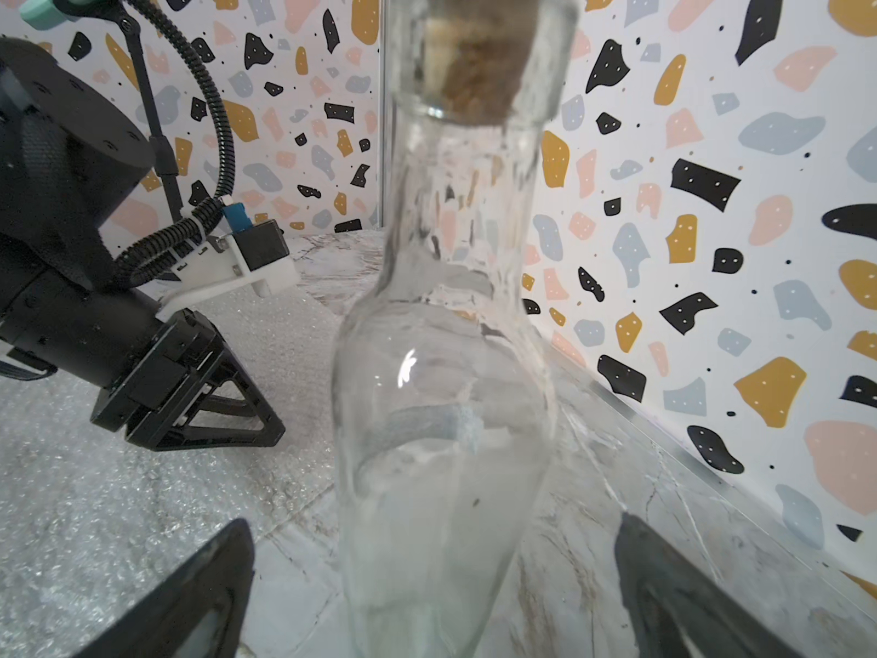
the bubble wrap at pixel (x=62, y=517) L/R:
left
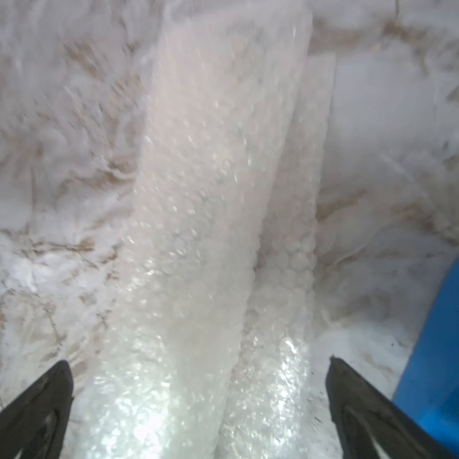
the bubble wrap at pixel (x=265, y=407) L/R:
right
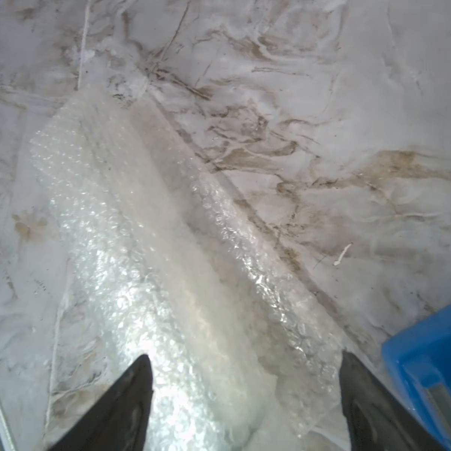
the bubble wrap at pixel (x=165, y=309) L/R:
left
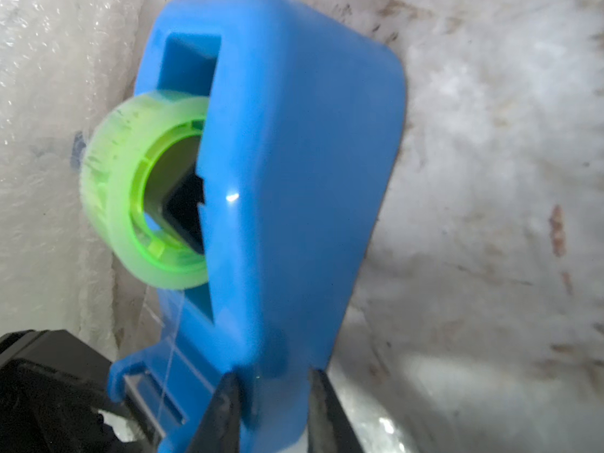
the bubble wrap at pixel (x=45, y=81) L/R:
left
